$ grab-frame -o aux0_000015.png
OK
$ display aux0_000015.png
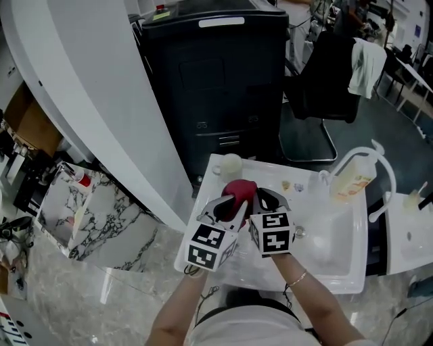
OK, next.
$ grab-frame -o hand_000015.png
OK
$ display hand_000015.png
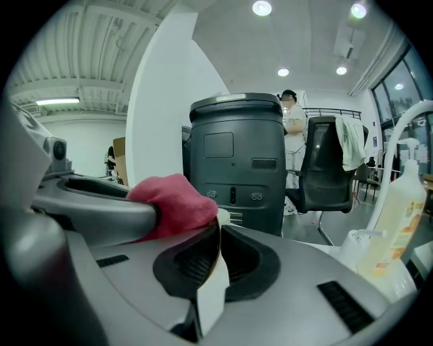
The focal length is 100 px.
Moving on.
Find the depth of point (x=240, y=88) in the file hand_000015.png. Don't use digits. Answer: Four hundred twenty-five centimetres
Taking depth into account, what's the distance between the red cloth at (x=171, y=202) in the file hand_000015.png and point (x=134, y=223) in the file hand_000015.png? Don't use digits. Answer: Three centimetres
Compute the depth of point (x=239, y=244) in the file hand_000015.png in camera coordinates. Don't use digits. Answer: Eight centimetres
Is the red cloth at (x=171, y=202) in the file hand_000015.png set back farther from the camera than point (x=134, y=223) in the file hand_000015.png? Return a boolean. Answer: True
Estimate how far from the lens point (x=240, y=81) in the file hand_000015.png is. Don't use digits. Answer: Four hundred twelve centimetres
